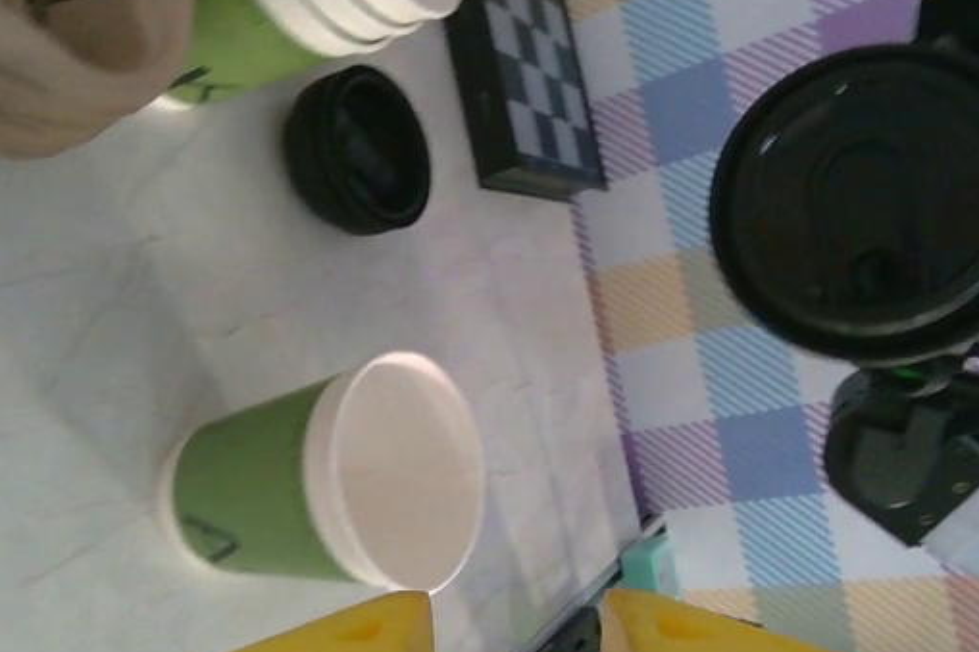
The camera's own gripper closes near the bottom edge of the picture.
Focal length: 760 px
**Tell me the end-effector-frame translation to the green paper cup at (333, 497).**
5.7 centimeters to the left, 7.8 centimeters down, 12.8 centimeters forward.

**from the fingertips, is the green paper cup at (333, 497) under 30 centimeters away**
Yes.

